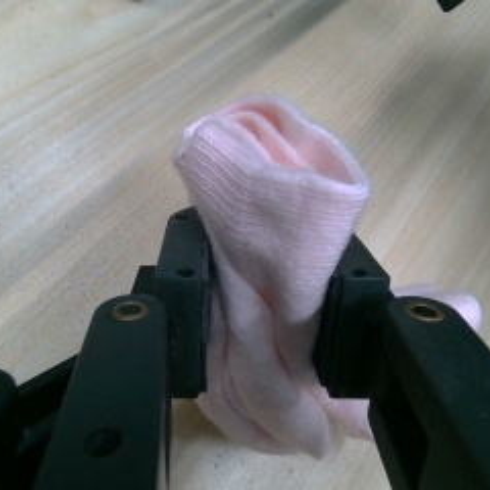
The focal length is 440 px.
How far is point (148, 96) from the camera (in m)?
0.149
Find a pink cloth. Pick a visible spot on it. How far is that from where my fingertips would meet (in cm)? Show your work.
Where the fingertips would meet: pixel (261, 252), depth ≈ 11.2 cm
Pink cloth: pixel (274, 178), depth ≈ 7.7 cm
Ahead = object depth − fingertip depth = 7.7 − 11.2 = -3.5 cm
Right of the fingertips ≈ -0.1 cm
Down from the fingertips ≈ -1.4 cm
Distance = √(ahead² + right² + down²) = √((-3.5)² + (-0.1)² + (-1.4)²) = 3.8 cm
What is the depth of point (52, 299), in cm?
11.7
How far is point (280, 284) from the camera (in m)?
0.084
